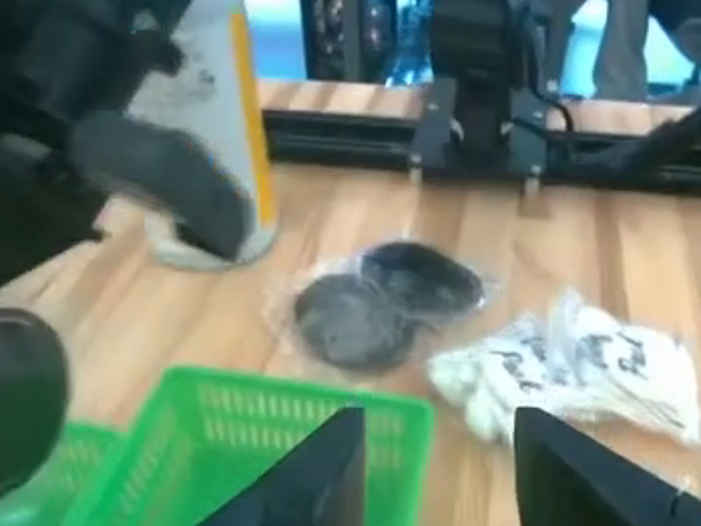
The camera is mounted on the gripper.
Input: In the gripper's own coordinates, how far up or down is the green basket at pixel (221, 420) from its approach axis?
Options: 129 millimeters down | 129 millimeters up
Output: 129 millimeters down
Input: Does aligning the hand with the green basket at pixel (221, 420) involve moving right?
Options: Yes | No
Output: No
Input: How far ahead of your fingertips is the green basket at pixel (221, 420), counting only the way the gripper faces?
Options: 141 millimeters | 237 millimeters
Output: 237 millimeters
